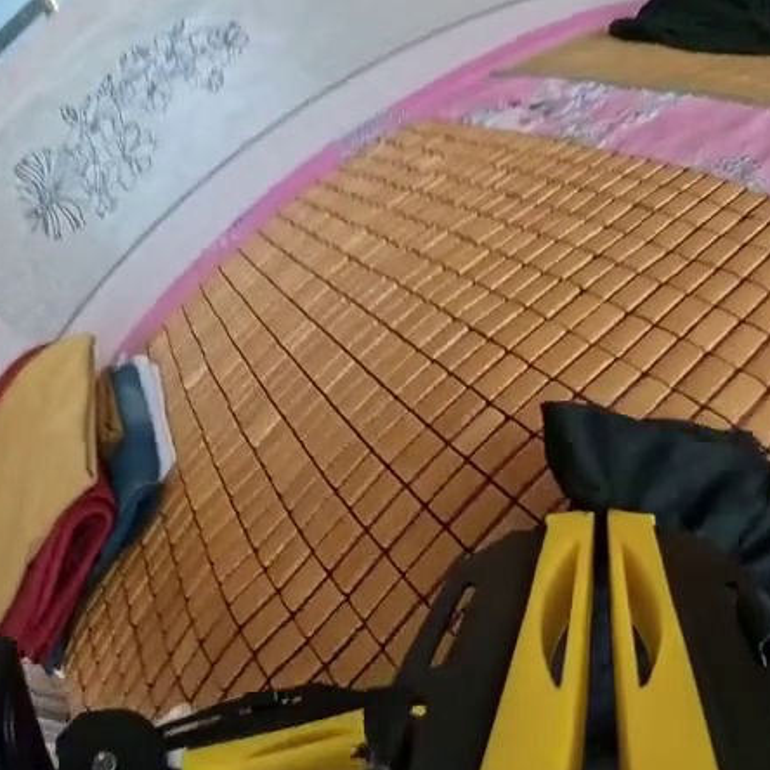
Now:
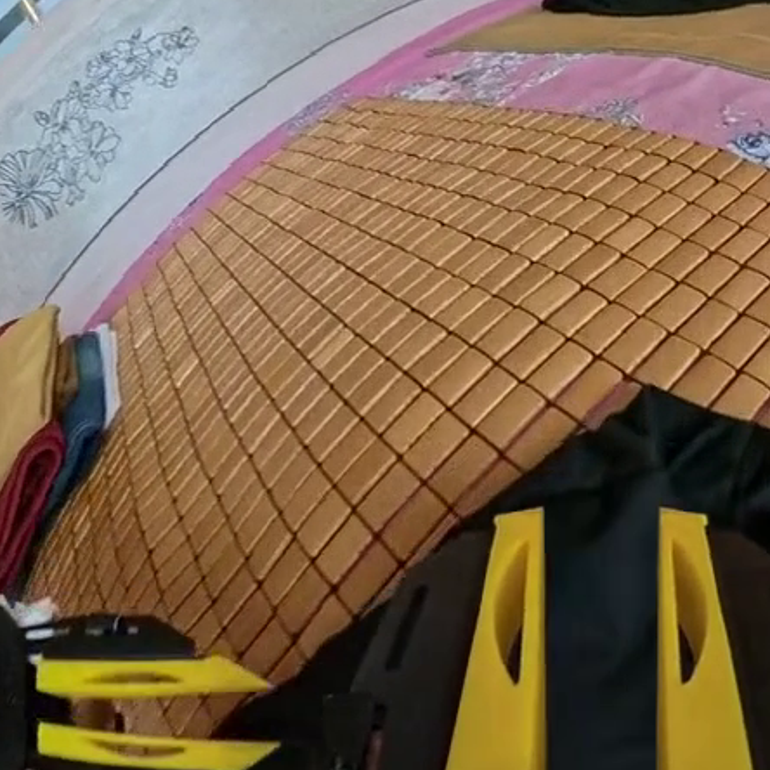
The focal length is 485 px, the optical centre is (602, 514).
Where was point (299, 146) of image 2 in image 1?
[361, 169]
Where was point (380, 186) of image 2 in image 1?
[483, 229]
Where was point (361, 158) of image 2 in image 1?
[447, 192]
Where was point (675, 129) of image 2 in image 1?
out of view
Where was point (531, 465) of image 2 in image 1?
hidden
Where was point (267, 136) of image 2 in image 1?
[318, 153]
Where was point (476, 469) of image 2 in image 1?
hidden
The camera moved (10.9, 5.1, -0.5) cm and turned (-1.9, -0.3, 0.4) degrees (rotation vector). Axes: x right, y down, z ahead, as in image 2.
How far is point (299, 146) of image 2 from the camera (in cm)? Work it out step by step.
In image 1: (361, 169)
Lens distortion: too large to triangulate
Depth by eye: about 49.0 cm
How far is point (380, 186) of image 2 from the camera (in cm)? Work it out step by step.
In image 1: (483, 229)
Lens distortion: too large to triangulate
Depth by eye: about 37.2 cm
